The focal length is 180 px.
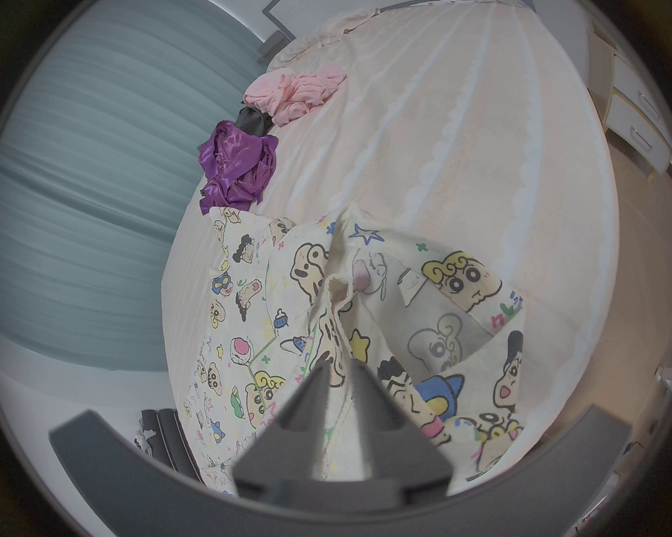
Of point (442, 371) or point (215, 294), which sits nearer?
point (442, 371)

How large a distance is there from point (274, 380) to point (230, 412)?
0.525 feet

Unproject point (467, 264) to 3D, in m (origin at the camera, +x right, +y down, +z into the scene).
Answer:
(0.081, -0.003, 0.097)

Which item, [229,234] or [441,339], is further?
[229,234]

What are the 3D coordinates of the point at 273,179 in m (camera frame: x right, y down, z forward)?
(-0.106, -0.151, 0.281)

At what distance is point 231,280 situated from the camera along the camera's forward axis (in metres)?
0.261

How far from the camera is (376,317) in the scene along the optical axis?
4.76 inches

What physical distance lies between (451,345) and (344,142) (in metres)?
0.235

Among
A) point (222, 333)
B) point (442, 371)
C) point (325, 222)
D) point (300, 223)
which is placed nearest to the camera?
point (442, 371)

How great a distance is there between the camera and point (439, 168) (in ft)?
0.417

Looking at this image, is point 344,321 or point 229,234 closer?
point 344,321

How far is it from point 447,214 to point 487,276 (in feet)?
0.173

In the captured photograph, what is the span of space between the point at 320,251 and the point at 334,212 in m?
0.032

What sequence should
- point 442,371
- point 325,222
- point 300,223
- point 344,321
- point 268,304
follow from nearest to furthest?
point 442,371, point 344,321, point 325,222, point 268,304, point 300,223

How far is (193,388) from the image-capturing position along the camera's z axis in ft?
0.997

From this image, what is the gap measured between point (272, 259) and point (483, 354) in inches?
6.81

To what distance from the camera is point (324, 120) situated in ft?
0.791

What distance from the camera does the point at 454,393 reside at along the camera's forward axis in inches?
2.63

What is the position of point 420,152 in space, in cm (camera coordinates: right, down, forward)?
(7.7, -10.6, 14.0)

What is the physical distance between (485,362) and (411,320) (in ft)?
0.161

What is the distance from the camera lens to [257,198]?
290 millimetres

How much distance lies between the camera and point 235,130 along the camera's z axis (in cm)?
31.9

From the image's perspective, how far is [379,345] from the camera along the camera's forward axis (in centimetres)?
10.7
